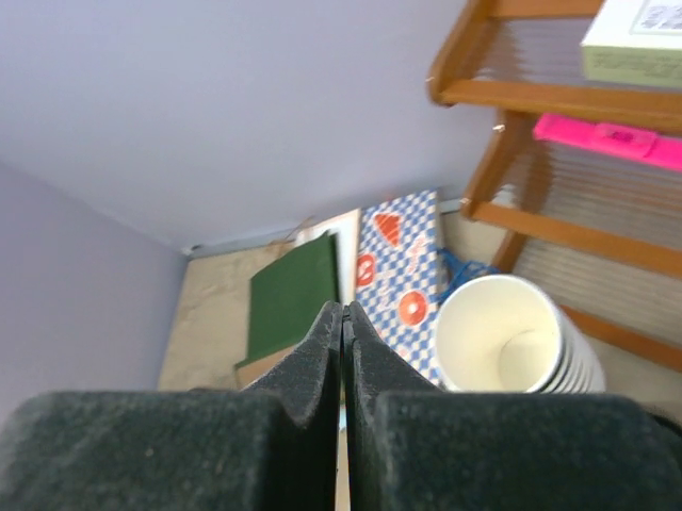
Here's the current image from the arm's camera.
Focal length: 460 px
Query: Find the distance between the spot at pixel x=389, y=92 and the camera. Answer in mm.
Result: ~521 mm
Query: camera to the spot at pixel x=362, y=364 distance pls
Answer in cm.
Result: ~9.1 cm
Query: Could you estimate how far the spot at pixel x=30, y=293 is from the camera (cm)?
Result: ~76.5 cm
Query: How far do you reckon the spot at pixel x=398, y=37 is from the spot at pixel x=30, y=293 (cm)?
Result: ~70.5 cm
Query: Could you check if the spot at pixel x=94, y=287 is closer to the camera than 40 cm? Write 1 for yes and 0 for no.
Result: 0
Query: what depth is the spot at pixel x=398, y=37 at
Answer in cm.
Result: ~45.3 cm
